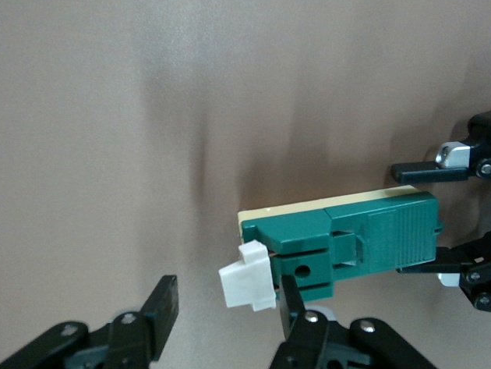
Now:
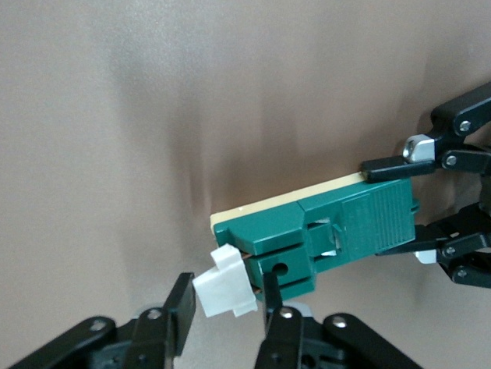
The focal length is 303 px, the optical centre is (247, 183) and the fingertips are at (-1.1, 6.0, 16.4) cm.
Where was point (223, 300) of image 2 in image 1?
[244, 293]
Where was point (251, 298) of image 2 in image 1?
[271, 295]
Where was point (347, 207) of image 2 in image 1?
[372, 220]
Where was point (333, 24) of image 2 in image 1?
[370, 30]
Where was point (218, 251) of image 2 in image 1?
[246, 246]
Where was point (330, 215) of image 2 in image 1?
[356, 226]
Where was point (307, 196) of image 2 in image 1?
[334, 205]
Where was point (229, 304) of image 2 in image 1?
[250, 298]
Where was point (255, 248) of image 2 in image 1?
[281, 247]
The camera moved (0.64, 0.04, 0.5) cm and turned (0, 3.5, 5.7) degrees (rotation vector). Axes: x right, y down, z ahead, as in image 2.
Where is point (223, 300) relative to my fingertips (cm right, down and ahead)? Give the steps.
In image 1: (244, 293)
Lens distortion: small, but the point shifts too little to triangulate reliably
Depth ≈ 15.3 cm
Right of the camera = (x - centre x) · depth / focal length = (223 - 247) · 15.3 / 303 = -1.2 cm
Down from the camera = (y - centre y) · depth / focal length = (300 - 183) · 15.3 / 303 = 5.9 cm
From the fingertips = (right, down, depth) - fingertips = (-1.2, 5.9, 15.3) - (-1.1, 6.0, 16.4) = (-0.1, -0.1, -1.1) cm
Is that point where the fingertips would close? yes
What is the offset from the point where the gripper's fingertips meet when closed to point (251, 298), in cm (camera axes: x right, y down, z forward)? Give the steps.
In image 1: (271, 295)
Lens distortion: small
Corrected for the turn = (271, 295) rotated by (0, -3.5, -5.7) degrees = (263, 293)
Shift in x = 263 - 251 = 12 px
Pixels from centre = 263 - 247 = 16 px
Depth = (focal length · move right - pixels from centre · move ahead) / shift = (303 · 0.64 - 16 · 0.5) / 12 = (193.92 - 8) / 12 = 185.92 / 12 = 15.5 cm
Right of the camera = (x - centre x) · depth / focal length = (251 - 247) · 15.5 / 303 = 0.2 cm
Down from the camera = (y - centre y) · depth / focal length = (298 - 183) · 15.5 / 303 = 5.9 cm
From the fingertips = (right, down, depth) - fingertips = (0.2, 5.9, 15.5) - (-1.1, 6.0, 16.4) = (1.3, -0.1, -0.9) cm
Is that point where the fingertips would close? yes
